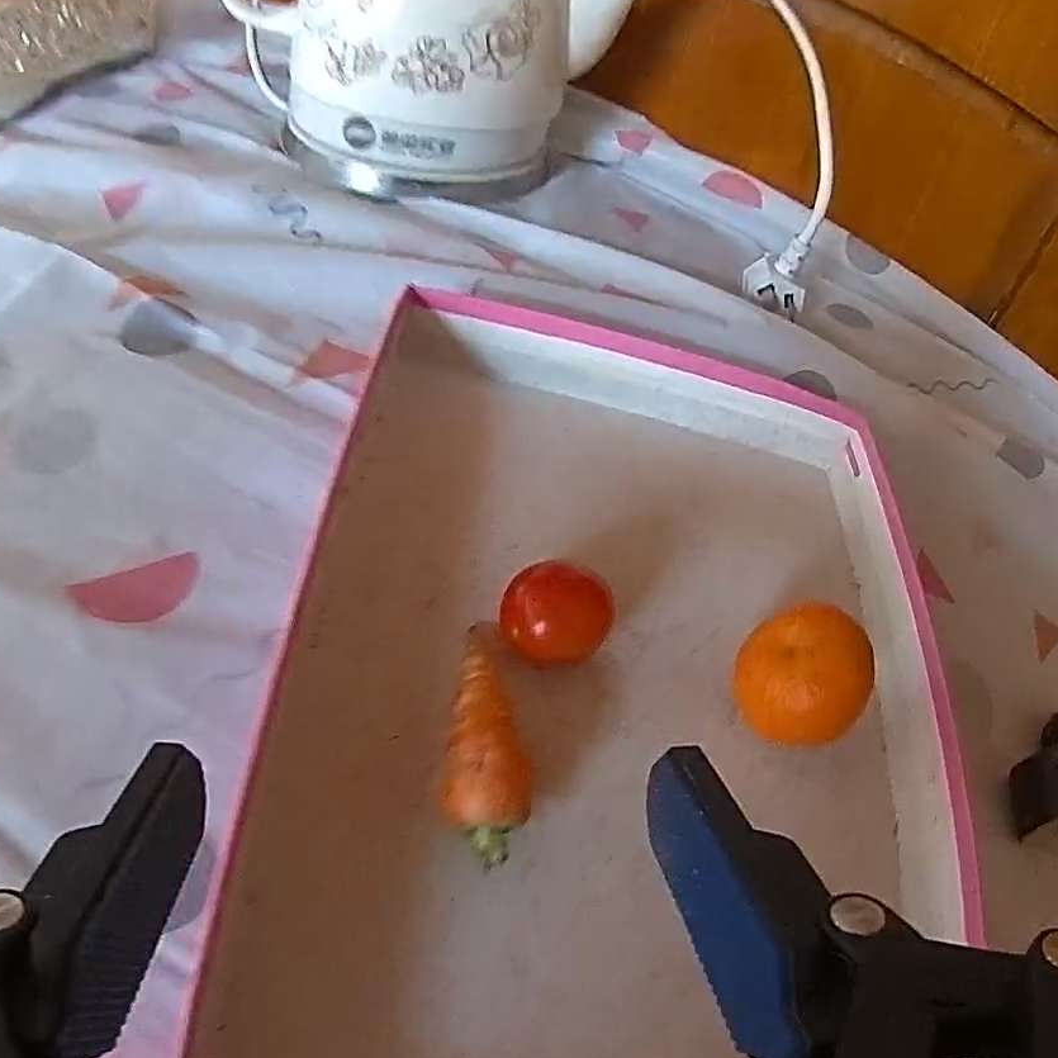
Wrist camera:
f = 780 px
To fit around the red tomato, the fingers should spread 30 millimetres.
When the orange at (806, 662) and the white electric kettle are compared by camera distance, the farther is the white electric kettle.
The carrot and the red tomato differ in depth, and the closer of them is the carrot.
